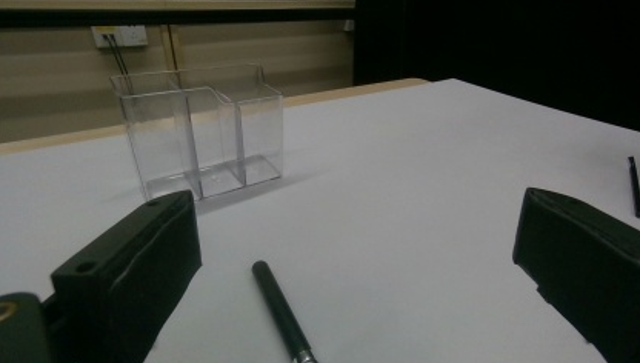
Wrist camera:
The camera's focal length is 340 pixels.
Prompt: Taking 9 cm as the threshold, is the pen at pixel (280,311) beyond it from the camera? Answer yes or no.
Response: yes

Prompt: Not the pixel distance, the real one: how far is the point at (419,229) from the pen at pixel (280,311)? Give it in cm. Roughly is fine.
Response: 14 cm

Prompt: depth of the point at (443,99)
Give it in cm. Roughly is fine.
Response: 59 cm

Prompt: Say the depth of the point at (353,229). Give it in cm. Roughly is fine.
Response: 28 cm

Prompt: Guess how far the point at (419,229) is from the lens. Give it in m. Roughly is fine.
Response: 0.28 m

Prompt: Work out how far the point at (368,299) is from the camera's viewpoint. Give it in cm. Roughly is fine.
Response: 22 cm

